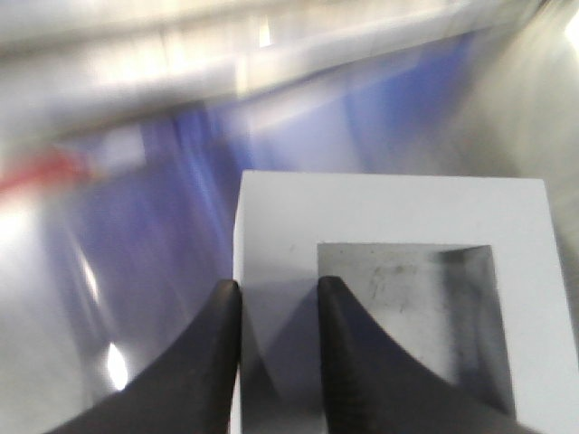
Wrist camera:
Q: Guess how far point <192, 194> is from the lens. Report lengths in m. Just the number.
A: 0.311
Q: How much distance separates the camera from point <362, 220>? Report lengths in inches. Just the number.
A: 4.6
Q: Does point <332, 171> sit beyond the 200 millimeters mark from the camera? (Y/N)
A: Y.
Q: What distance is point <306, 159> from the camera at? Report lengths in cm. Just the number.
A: 32.8
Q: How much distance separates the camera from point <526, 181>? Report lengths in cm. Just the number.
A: 12.7
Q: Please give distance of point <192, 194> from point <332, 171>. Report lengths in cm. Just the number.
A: 10.2
